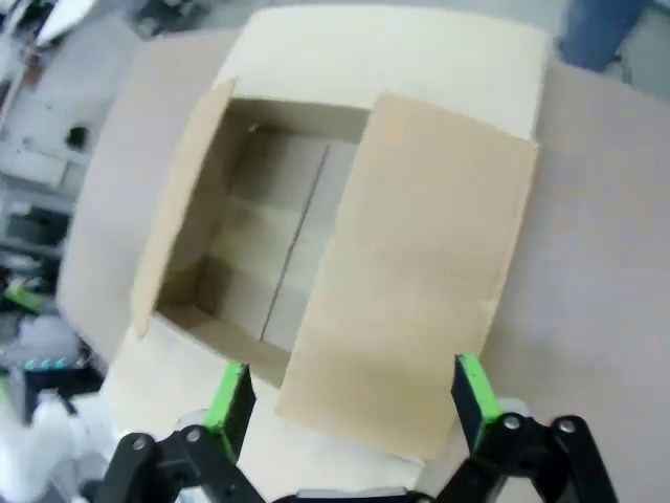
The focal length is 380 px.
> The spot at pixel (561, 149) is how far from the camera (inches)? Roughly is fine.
13
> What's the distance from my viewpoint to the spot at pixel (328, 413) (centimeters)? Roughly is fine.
24
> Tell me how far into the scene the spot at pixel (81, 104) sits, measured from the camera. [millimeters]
2248
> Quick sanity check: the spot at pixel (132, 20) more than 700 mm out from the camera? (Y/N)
Y
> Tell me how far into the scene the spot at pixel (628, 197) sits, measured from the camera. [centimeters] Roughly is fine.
29
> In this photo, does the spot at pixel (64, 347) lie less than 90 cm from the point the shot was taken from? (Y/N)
N
